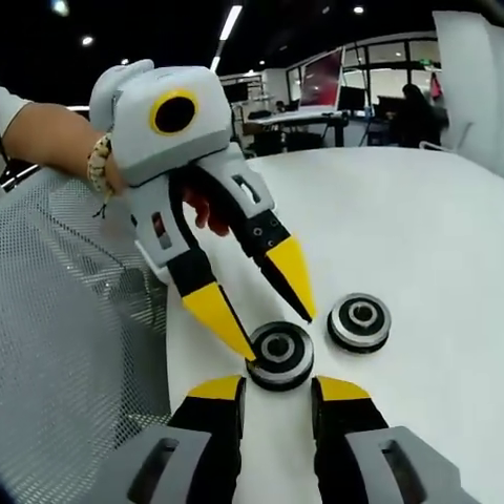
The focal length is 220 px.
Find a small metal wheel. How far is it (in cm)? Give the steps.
Location: (281, 366)
Opposite edges: (256, 356), (313, 356)
Size in pixels = 313 - 256 = 57 px
Real size: about 3.3 cm
Depth = focal length * real size / size in pixels = 220 * 3.3 / 57 = 12.7 cm
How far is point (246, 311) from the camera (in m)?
0.17
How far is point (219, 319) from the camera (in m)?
0.11
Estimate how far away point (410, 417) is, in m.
0.09
